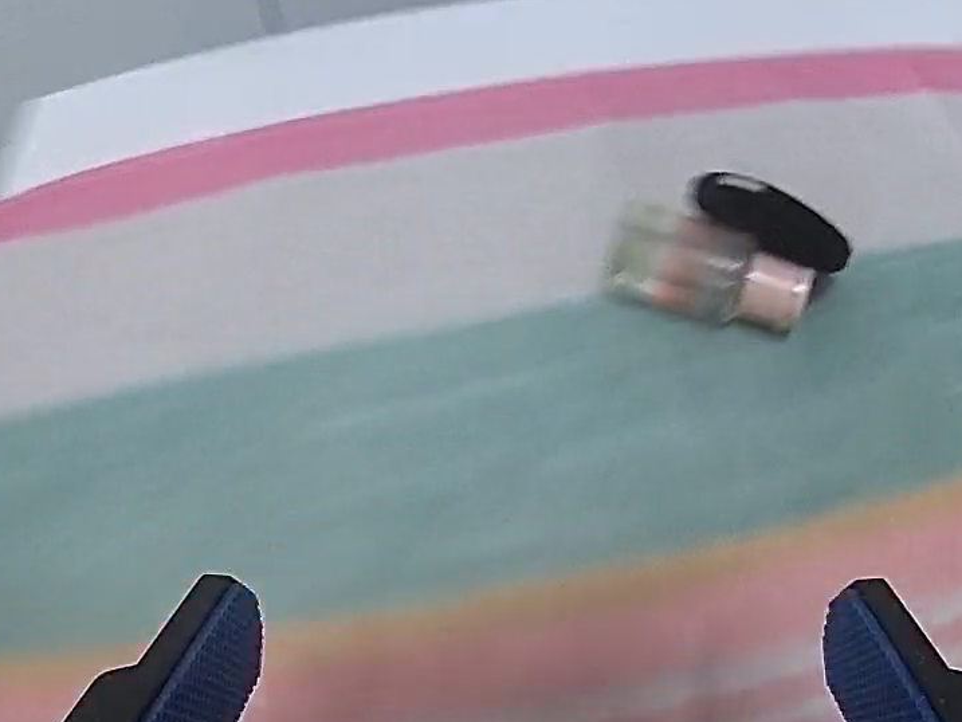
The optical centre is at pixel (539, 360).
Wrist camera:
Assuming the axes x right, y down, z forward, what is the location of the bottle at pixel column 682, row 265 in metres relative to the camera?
(0.044, -0.032, 0.250)
